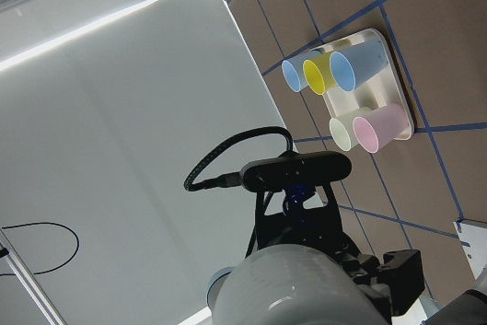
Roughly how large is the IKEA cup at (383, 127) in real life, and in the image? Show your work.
Actual size ≈ 9.9 cm
Opposite edges: (357, 138), (407, 118)
Size in pixels = √((407 − 357)² + (138 − 118)²) = 54 px
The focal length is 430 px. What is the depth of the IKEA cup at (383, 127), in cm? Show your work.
Depth = focal length × actual size ÷ size in pixels = 430 × 9.9 ÷ 54 = 78.8 cm
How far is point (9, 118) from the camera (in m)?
1.438
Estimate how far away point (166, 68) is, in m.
1.585
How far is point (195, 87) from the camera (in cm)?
163.4
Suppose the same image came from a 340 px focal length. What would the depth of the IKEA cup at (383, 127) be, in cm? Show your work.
Depth = focal length × actual size ÷ size in pixels = 340 × 9.9 ÷ 54 = 62.3 cm
